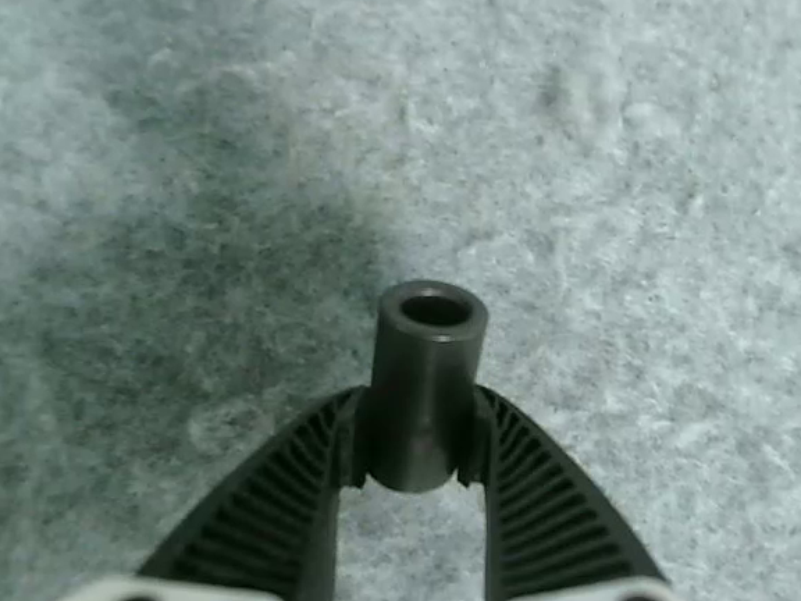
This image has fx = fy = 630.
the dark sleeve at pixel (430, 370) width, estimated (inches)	0.7
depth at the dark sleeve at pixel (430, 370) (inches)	4.2
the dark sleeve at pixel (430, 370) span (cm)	4.0
